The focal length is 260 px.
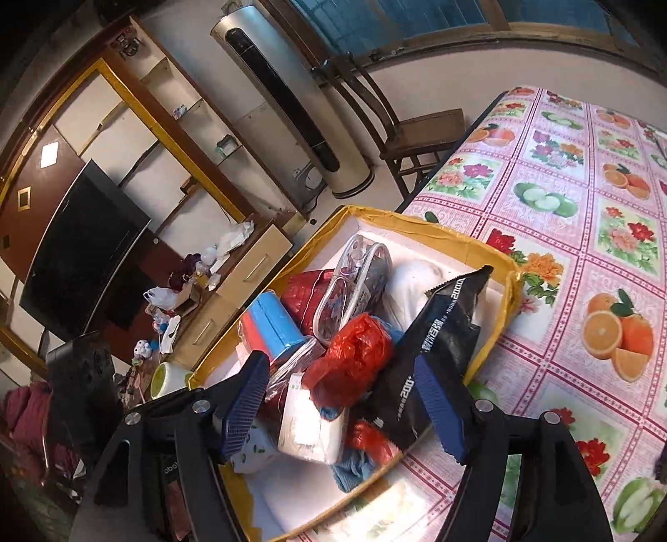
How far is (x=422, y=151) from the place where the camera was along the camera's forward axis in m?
0.971

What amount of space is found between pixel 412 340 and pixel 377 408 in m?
0.049

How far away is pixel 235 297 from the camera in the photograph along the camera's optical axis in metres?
1.584

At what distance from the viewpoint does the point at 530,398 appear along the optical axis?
0.469 feet

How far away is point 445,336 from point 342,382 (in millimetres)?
69

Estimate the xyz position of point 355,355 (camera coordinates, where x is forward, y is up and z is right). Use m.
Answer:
(0.144, -0.039, 0.009)

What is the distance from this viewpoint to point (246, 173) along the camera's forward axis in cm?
171.6

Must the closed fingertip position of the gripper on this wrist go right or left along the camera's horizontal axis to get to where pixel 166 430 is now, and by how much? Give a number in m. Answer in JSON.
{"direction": "left", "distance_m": 0.059}

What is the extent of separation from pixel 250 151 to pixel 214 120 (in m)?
0.381

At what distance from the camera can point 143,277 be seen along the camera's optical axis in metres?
1.496

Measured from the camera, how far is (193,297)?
4.799 feet

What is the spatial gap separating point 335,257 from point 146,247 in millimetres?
1808

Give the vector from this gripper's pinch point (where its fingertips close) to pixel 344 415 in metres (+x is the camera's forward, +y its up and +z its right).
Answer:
(0.030, -0.050, 0.002)

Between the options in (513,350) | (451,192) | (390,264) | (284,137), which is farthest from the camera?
(284,137)

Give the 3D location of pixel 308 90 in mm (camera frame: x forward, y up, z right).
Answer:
(1354, 1328, -212)

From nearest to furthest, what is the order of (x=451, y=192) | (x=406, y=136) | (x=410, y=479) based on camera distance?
(x=410, y=479) < (x=451, y=192) < (x=406, y=136)

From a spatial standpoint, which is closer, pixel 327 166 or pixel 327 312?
pixel 327 312

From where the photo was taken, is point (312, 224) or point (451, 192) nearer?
point (451, 192)

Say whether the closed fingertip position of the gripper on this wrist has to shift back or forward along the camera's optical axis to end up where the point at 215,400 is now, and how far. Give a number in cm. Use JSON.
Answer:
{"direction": "back", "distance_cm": 5.3}

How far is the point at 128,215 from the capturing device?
1.213 m

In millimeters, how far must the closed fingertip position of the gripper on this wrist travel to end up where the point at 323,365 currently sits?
17

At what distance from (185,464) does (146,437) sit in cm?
2.5

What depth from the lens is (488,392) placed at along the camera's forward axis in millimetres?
166

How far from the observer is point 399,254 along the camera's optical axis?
274 mm

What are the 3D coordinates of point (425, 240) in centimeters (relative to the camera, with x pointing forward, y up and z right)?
(24.7, 4.7, 8.6)

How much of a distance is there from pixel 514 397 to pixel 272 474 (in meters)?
0.227

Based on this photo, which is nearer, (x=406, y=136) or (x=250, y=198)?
(x=406, y=136)
